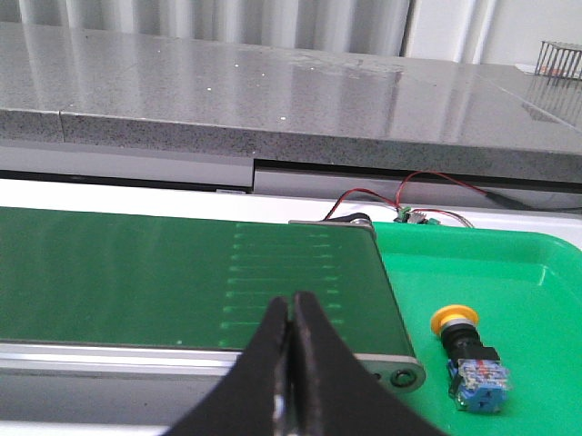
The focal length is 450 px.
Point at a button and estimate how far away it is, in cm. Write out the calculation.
Pixel: (468, 357)
Edge pixels: (457, 304), (486, 412)
Apparent size = sqrt((486 - 457)**2 + (412 - 304)**2) = 112 px
Real size ~ 8.1 cm
Depth = focal length * real size / apparent size = 450 * 8.1 / 112 = 32.5 cm
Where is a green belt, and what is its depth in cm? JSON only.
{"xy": [183, 273], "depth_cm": 32.8}
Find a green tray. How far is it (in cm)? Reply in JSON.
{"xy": [509, 273], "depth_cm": 47.8}
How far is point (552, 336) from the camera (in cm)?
39.7
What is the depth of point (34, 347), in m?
0.262
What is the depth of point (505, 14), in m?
1.079
